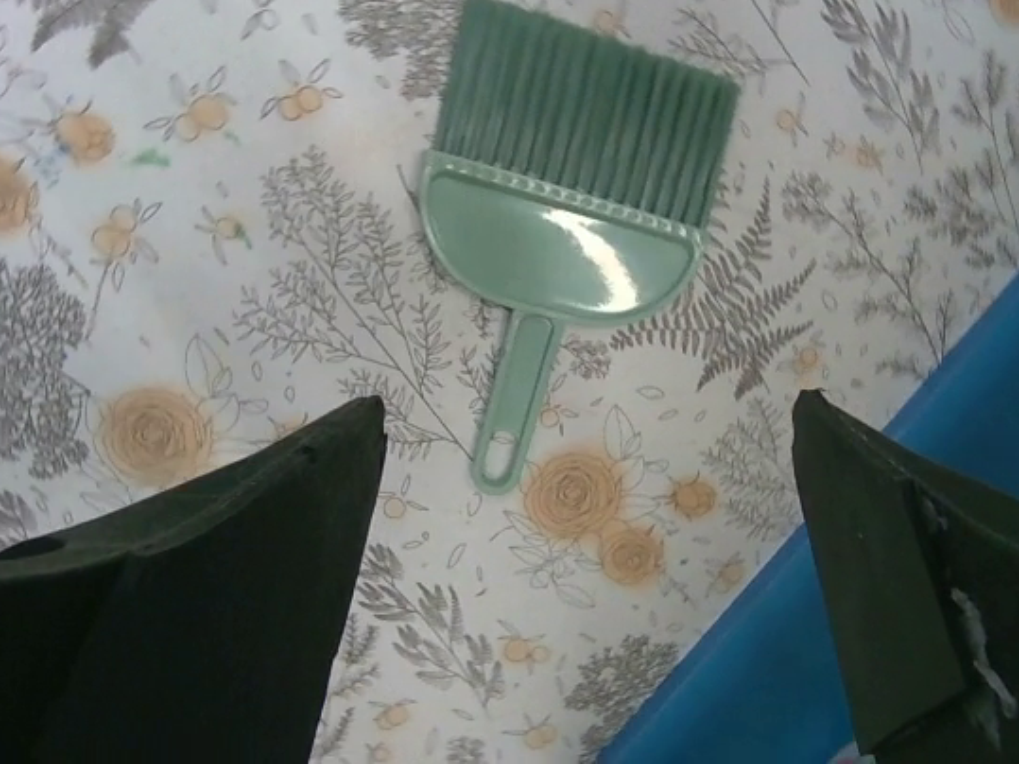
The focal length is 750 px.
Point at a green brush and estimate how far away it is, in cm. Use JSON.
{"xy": [571, 163], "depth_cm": 30.6}
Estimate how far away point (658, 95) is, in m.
0.307
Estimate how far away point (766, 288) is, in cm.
33.2
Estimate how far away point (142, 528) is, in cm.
8.0
